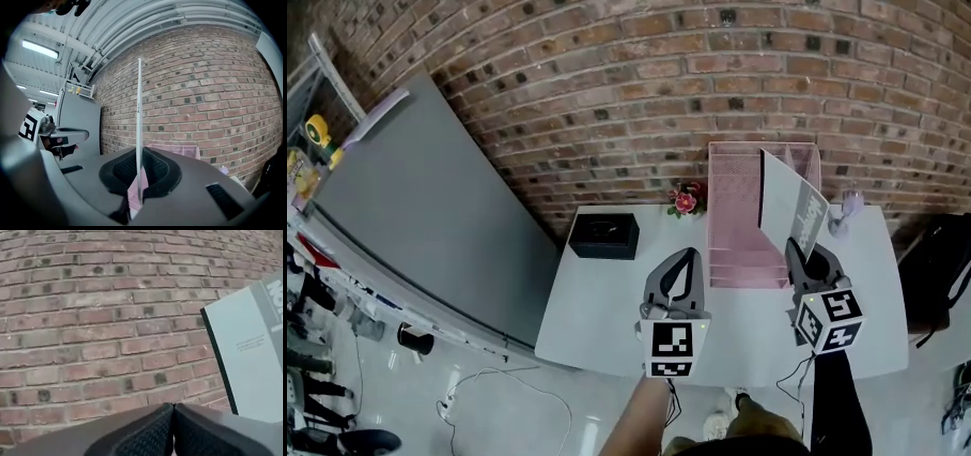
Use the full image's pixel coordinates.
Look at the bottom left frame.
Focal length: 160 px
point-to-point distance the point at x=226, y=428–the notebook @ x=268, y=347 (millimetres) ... 165
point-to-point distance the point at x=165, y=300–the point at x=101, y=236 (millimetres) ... 398
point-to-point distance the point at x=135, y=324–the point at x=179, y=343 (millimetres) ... 169
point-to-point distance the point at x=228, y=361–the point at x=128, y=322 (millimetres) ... 390
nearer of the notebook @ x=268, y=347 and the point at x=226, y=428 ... point at x=226, y=428
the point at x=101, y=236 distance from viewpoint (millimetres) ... 611
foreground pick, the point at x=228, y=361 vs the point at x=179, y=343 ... point at x=228, y=361
